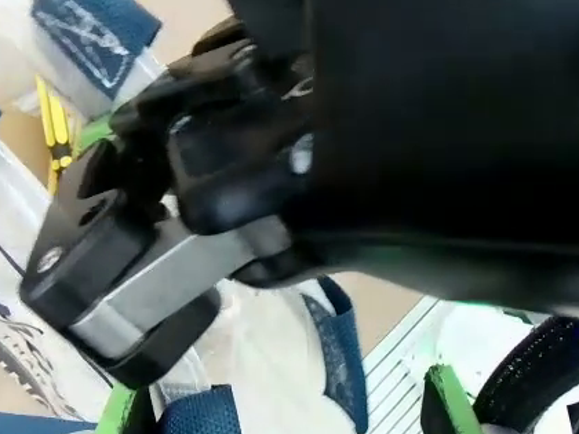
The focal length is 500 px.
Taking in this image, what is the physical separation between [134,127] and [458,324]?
704mm

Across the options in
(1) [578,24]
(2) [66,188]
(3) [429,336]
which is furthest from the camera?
(3) [429,336]

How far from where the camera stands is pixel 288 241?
0.07 m

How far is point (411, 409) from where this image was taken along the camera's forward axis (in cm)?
77.0

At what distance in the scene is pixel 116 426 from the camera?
0.344 feet

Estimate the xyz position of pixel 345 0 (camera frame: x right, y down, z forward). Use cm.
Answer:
(0.6, -2.4, 5.2)

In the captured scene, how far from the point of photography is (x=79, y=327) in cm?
7.3

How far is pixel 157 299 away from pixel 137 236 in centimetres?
1.0

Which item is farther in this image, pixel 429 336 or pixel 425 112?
pixel 429 336

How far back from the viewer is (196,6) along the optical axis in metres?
0.40

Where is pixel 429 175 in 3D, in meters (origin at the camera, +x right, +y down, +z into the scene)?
(0.015, -0.005, 0.052)

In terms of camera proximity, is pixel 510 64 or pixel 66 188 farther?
pixel 66 188

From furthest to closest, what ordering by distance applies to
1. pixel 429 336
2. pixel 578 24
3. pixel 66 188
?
pixel 429 336 > pixel 66 188 > pixel 578 24

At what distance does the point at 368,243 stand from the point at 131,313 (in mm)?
39

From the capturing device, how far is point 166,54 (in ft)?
1.28

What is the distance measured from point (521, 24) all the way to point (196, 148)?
5.3 cm

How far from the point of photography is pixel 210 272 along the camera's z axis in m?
0.07

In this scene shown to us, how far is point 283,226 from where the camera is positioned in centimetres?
6.9

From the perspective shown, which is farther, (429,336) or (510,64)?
(429,336)

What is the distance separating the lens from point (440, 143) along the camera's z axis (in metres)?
0.05

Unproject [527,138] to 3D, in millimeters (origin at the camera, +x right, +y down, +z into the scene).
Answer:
(23, -8, 44)

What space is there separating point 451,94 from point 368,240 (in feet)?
0.07

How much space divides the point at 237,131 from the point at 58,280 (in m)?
0.04
